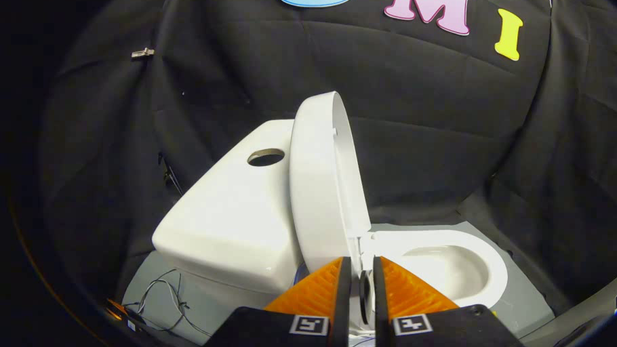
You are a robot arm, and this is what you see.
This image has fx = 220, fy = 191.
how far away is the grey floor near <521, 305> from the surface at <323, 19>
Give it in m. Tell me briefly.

Roughly 1.655 m.

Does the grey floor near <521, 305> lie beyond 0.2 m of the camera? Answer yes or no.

Yes

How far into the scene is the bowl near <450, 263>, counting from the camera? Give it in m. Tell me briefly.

Depth: 0.502 m.

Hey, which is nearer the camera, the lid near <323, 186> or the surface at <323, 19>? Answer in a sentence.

The lid near <323, 186> is closer to the camera.

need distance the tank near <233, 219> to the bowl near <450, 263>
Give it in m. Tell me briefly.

Close to 0.632 m.

